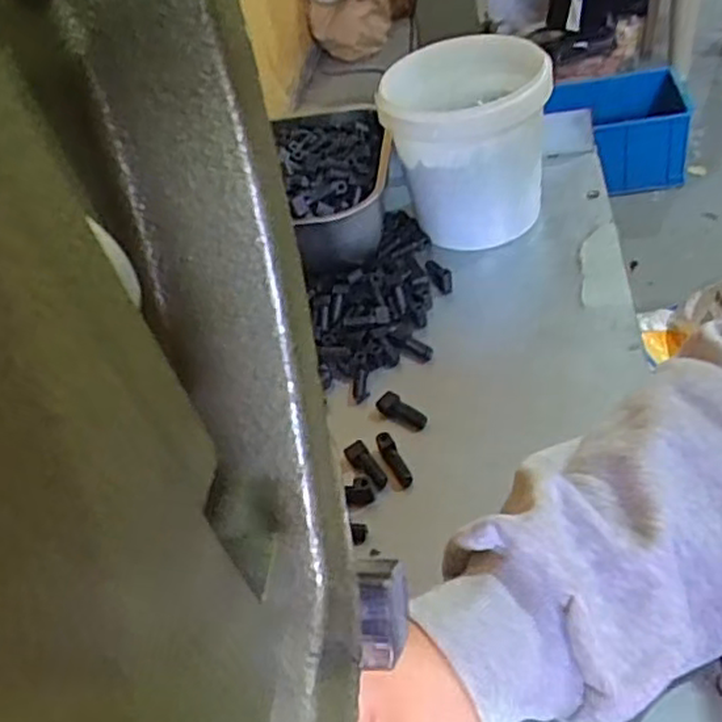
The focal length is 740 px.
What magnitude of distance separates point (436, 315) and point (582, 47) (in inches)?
81.91

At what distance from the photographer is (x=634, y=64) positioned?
2.404 m

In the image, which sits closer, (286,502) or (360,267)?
(286,502)

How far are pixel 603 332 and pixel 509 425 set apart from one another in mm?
97

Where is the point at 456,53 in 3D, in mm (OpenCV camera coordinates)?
(74, -240, 575)

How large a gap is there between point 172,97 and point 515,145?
0.424 meters

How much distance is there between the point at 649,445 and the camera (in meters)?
0.318

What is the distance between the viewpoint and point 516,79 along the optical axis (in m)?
0.581

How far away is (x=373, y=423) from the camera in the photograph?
47.3 centimetres

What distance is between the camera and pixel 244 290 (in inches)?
5.81

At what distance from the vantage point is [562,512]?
1.012 ft

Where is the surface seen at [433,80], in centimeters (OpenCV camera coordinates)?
(5.8, -22.3, 58.9)

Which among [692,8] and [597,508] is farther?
[692,8]

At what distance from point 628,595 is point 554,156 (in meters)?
0.445

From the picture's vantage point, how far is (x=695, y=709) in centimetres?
31.7

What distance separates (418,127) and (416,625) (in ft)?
1.137

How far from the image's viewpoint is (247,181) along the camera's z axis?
140 mm

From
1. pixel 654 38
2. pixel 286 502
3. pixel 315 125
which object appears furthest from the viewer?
pixel 654 38

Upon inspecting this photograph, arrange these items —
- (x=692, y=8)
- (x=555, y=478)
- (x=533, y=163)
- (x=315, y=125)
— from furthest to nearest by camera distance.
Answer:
(x=692, y=8) → (x=315, y=125) → (x=533, y=163) → (x=555, y=478)

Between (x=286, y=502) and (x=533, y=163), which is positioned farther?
(x=533, y=163)

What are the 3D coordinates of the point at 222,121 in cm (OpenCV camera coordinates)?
(-2.5, -4.4, 13.5)

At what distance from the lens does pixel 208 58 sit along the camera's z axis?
0.425ft

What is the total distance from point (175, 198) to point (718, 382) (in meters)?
0.287
